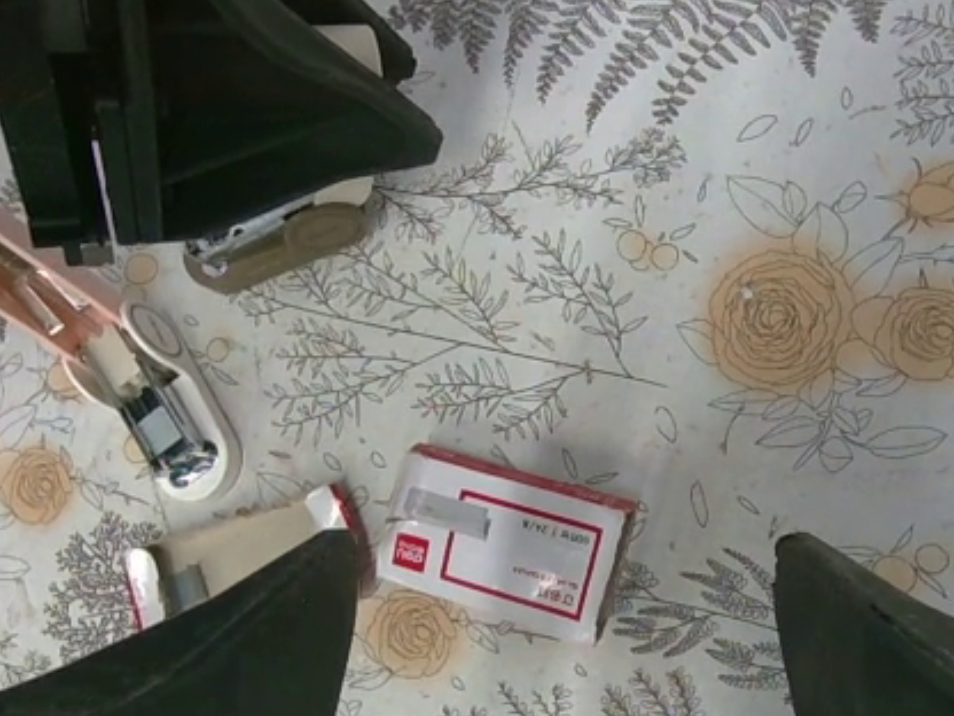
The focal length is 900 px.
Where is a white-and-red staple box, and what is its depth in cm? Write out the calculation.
Location: (514, 538)
Edge pixels: (390, 512), (615, 575)
Apparent size = √((615 - 390)² + (575 - 512)²) = 234 px
Real size ≈ 6.7 cm
Depth = focal length × real size / apparent size = 900 × 6.7 / 234 = 25.8 cm
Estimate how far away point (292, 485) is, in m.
0.284
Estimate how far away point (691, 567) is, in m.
0.254
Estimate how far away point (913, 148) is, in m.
0.251
